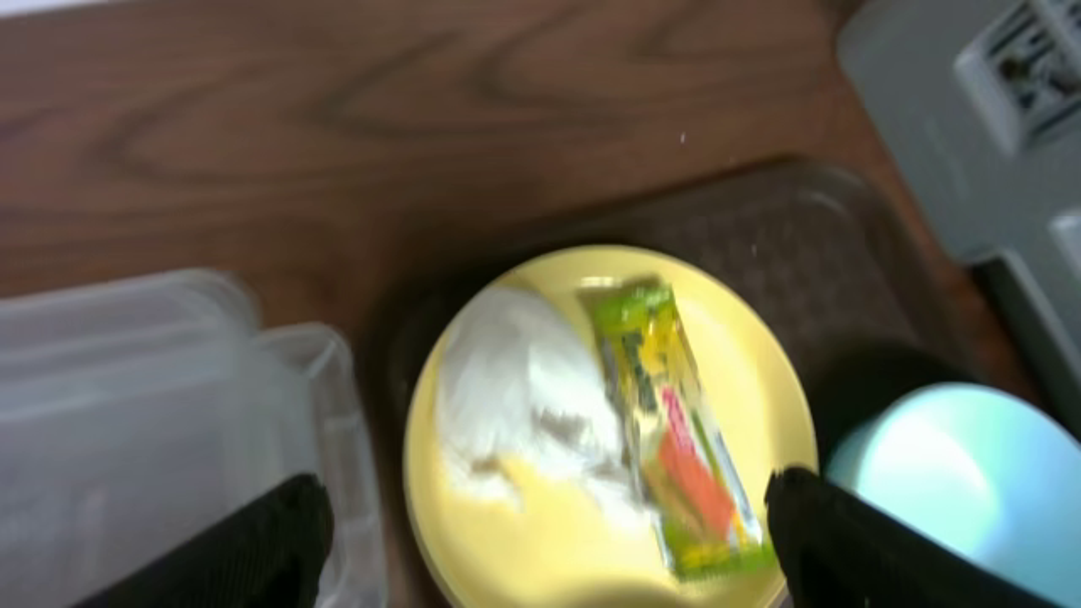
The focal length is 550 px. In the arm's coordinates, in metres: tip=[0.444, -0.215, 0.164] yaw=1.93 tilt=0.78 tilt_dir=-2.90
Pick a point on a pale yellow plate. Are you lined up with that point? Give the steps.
Pale yellow plate: at (546, 556)
Spot straight below the gripper: (499, 492)
Offset right in the image ≈ 0.021 m
Offset up in the image ≈ -0.027 m
Image right, in the arm's axes = (cos(yaw), sin(yaw)) = (cos(1.93), sin(1.93)) = (-0.352, 0.936)
Image up, in the arm's axes = (-sin(yaw), cos(yaw)) = (-0.936, -0.352)
Move = offset right × image right + offset up × image up = 0.021 × (-0.352, 0.936) + (-0.027) × (-0.936, -0.352) = (0.018, 0.029) m
New position = tip + move = (0.444, -0.215) + (0.018, 0.029) = (0.462, -0.186) m
Length of the move = √(0.018² + 0.029²) = 0.034 m
Lined up (within 0.02 m)? 0.034 ≥ 0.02, so no
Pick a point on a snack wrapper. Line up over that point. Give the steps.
Snack wrapper: at (711, 539)
Spot straight below the gripper: (499, 492)
Offset right in the image ≈ 0.092 m
Offset up in the image ≈ -0.020 m
Image right, in the arm's axes = (cos(yaw), sin(yaw)) = (cos(1.93), sin(1.93)) = (-0.352, 0.936)
Image up, in the arm's axes = (-sin(yaw), cos(yaw)) = (-0.936, -0.352)
Move = offset right × image right + offset up × image up = 0.092 × (-0.352, 0.936) + (-0.020) × (-0.936, -0.352) = (-0.014, 0.093) m
New position = tip + move = (0.444, -0.215) + (-0.014, 0.093) = (0.430, -0.122) m
Length of the move = √((-0.014)² + 0.093²) = 0.094 m
Lined up before moving (within 0.02 m)? 0.094 ≥ 0.02, so no
